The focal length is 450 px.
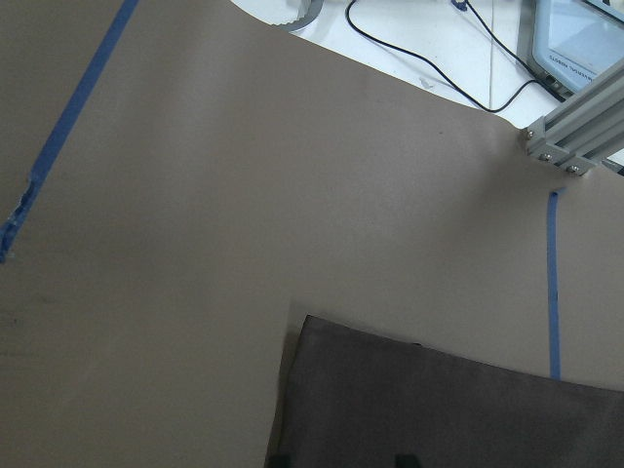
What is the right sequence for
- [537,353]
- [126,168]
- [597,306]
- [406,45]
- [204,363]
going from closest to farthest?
1. [204,363]
2. [126,168]
3. [537,353]
4. [597,306]
5. [406,45]

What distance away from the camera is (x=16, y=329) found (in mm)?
252

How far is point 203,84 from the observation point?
1.137ft

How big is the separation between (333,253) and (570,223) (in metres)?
0.24

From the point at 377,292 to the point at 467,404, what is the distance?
101 mm

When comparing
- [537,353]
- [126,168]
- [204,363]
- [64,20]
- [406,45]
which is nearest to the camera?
[204,363]

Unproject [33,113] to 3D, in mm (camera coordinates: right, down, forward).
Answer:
(-183, -81, 297)

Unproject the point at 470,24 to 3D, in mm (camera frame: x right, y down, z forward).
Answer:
(225, -302, 646)

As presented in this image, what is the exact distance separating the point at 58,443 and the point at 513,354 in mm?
311

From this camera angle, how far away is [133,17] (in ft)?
1.14

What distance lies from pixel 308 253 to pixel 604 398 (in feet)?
0.88

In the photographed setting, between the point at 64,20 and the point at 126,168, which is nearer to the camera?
the point at 126,168

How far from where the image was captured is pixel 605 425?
355mm

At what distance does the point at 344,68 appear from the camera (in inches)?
15.69

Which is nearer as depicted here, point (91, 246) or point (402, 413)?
point (91, 246)

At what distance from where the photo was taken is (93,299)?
10.61 inches

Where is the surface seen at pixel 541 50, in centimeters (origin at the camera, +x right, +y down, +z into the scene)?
(32.5, -26.5, 64.2)

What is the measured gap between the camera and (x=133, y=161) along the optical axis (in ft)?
1.01

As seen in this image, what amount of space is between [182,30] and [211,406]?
281 mm

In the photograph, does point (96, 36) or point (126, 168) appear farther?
point (96, 36)

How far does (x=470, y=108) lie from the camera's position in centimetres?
43.2

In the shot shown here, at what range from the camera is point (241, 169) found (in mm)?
332

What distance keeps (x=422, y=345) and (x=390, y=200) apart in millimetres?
115
